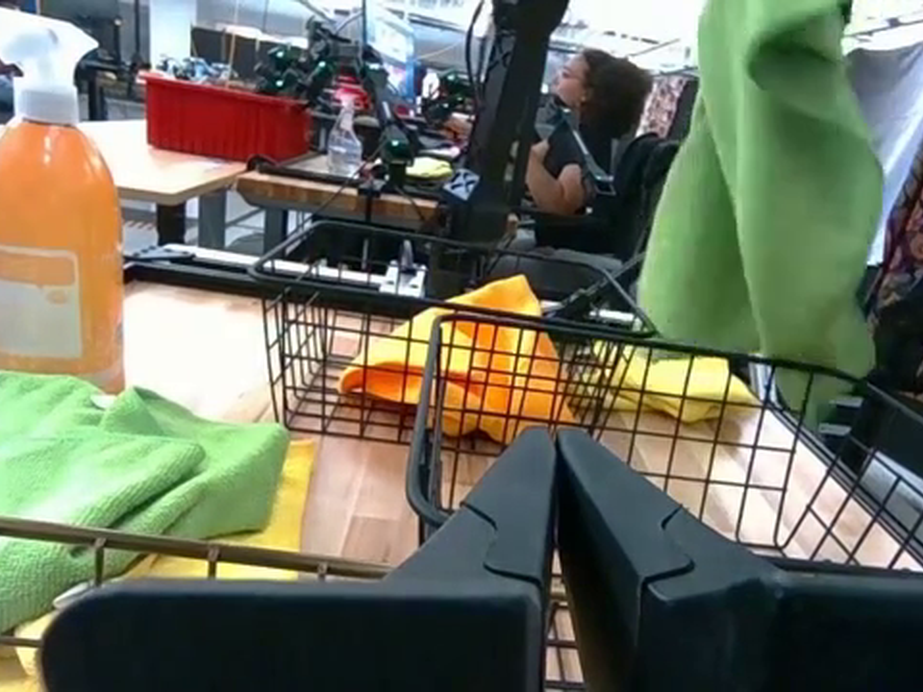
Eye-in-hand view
Q: Given the orange spray bottle and the green towel at (4, 444), which one is farther from the end-effector's fingertips?
A: The orange spray bottle
Q: Which way, closer to the camera or farther from it, must the green towel at (4, 444) be carried to arrive at the orange towel at (500, 358)?
A: Farther
Q: To get to the orange towel at (500, 358) in this view, which way must the orange spray bottle slide, left or right?
A: Right
Q: Image-space vertical direction needed to move the orange towel at (500, 358) onto the orange spray bottle: up or down?
A: Up
